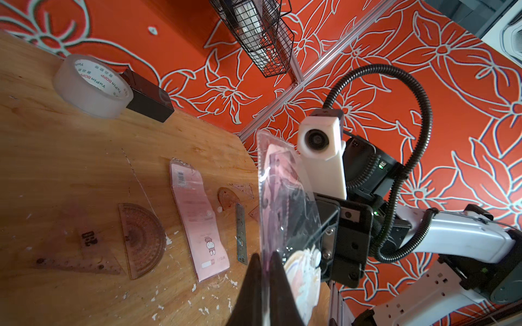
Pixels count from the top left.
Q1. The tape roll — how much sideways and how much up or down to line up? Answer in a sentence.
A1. Aligning the claw with the tape roll in the tool frame takes 27.8cm left and 5.5cm up.

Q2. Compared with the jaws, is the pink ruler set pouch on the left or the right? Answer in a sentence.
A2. With the gripper as reference, the pink ruler set pouch sits to the left.

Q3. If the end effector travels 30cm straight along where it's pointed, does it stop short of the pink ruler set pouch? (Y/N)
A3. N

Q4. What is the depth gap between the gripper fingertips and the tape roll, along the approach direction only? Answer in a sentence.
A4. To be level with the tape roll, the gripper must still advance 24.3cm.

